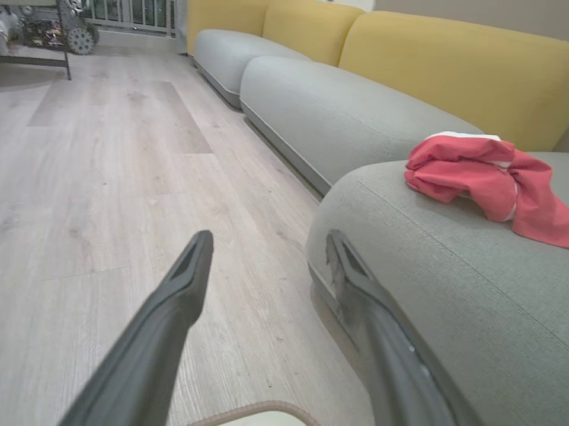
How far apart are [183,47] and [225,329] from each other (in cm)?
337.6

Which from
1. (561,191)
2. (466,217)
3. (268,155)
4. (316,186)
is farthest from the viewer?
(268,155)

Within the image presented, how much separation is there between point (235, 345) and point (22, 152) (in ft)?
3.50

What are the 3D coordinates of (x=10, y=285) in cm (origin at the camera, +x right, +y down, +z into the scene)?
(-58.7, 15.7, 58.6)

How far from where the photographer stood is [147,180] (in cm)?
100.1

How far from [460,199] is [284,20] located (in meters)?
2.38

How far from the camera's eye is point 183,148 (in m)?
1.26

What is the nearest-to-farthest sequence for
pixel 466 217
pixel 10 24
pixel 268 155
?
pixel 466 217, pixel 268 155, pixel 10 24

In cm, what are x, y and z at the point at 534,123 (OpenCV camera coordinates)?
(87.6, -31.3, 99.2)

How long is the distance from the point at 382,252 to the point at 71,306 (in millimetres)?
620

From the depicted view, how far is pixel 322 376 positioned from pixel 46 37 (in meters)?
3.30

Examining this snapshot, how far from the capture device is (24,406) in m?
0.43

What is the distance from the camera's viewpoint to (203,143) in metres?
1.34

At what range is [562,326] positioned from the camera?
1.049ft

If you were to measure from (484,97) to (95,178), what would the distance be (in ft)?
4.74

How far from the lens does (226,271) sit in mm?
739

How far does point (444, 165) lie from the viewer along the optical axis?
0.45m

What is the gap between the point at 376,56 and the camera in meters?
1.54

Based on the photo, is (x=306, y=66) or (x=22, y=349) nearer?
(x=22, y=349)

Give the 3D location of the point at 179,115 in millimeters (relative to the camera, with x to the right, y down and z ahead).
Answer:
(-586, -542, 1566)

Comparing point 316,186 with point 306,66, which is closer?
point 316,186

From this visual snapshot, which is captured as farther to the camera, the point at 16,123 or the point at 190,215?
the point at 16,123

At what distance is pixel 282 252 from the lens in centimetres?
83.7
